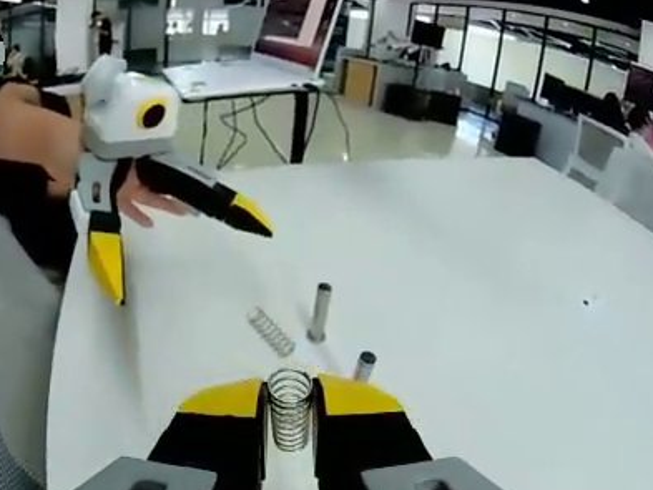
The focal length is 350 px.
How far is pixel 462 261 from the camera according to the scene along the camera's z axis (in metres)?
0.431

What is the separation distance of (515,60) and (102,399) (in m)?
5.824

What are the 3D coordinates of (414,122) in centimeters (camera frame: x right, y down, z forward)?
(130.6, -174.0, 475.1)

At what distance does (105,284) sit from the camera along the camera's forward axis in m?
0.180

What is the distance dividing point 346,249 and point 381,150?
10.302 feet

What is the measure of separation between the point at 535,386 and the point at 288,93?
22.58 inches

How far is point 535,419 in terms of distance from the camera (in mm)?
236

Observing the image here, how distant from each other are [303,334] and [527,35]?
576.1cm

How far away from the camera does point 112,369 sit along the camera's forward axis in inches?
8.98

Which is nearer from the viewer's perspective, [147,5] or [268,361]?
[268,361]

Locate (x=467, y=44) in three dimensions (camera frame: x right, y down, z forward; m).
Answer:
(2.399, -3.160, 4.694)

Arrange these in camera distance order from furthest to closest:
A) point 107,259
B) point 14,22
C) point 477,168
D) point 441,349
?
point 14,22 → point 477,168 → point 441,349 → point 107,259

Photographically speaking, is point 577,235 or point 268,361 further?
point 577,235

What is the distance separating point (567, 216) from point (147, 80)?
779 millimetres

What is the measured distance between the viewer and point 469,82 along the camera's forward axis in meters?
4.900

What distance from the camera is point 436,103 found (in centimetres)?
478.1

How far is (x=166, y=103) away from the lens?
0.802 ft

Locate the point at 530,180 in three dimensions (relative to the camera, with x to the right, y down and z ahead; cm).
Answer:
(54.4, -15.9, 80.5)

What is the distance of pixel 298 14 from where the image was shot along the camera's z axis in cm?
63.5

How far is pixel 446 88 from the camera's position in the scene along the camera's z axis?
478.9 centimetres

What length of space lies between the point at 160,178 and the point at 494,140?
5.080 meters

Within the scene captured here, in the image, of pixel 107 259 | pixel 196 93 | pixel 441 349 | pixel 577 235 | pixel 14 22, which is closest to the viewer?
pixel 107 259
